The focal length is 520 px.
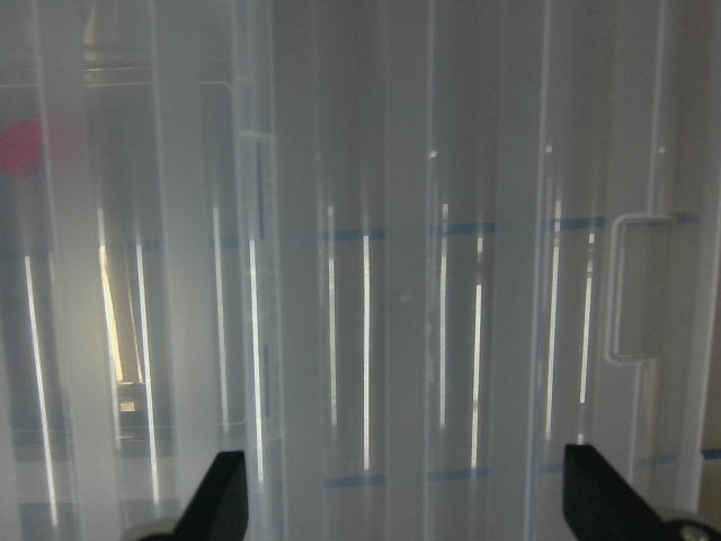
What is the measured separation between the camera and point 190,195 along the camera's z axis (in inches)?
14.19

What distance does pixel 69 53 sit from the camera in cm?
34.7

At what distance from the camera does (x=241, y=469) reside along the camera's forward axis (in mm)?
139

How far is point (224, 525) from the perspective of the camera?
12.3cm

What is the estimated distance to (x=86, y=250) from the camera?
370 millimetres

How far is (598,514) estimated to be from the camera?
124mm

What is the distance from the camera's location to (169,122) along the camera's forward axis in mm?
353

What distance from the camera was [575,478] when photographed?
138 mm
